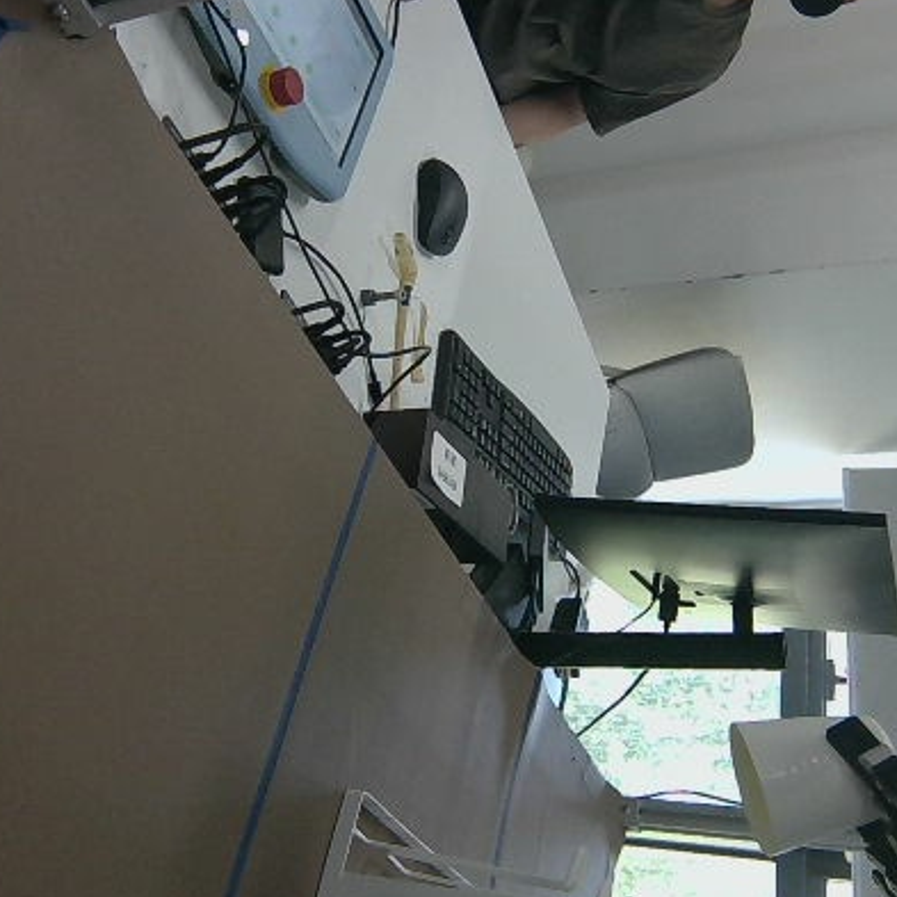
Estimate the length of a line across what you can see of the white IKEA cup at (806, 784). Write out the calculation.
Physical size ~ 7.3 cm
Edges: (796, 718), (816, 842)
Size in the image = sqrt((816 - 796)**2 + (842 - 718)**2) = 126 px
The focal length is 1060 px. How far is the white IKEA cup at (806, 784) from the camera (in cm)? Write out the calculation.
Distance from the camera = focal length * physical size / size in the image = 1060 * 7.3 / 126 = 61.4 cm
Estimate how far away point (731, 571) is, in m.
1.093
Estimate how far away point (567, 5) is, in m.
1.599
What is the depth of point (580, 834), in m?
1.205
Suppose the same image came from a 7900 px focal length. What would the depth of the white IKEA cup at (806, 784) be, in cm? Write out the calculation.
Distance from the camera = focal length * physical size / size in the image = 7900 * 7.3 / 126 = 457.7 cm
